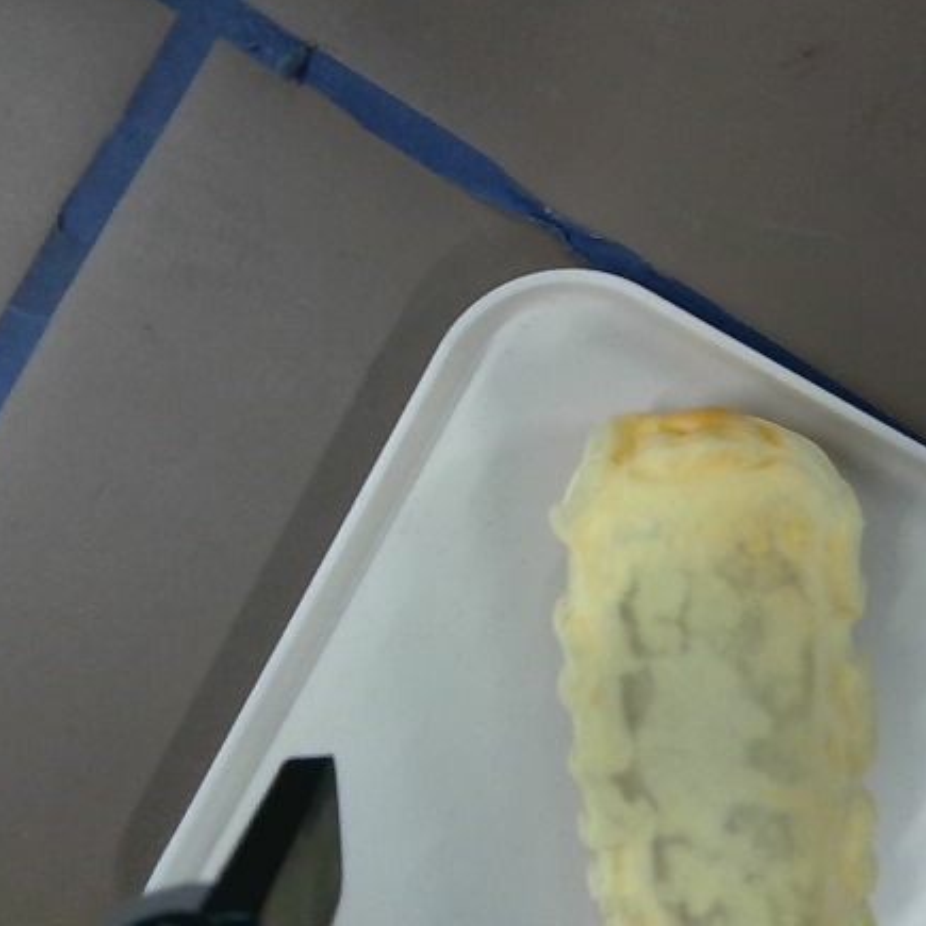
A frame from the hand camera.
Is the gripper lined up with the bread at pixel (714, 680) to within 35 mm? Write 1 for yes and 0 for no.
1
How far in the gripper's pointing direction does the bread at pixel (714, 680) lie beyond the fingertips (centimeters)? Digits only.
4.6
